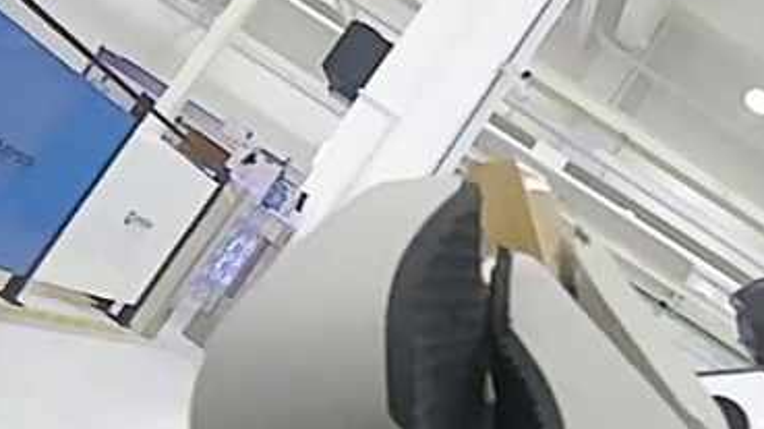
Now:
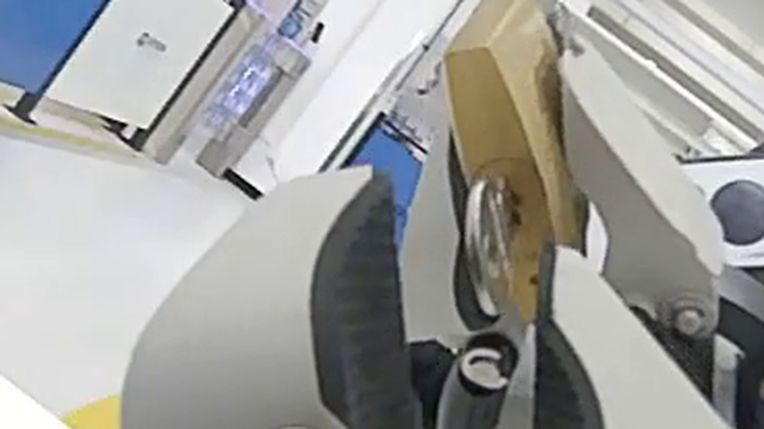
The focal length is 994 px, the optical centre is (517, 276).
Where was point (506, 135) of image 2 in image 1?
moved
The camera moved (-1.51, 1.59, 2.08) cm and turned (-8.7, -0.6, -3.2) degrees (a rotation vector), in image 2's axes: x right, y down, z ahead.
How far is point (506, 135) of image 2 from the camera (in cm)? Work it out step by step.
In image 1: it moved, so can't triangulate
Depth by eye ≈ 16.8 cm
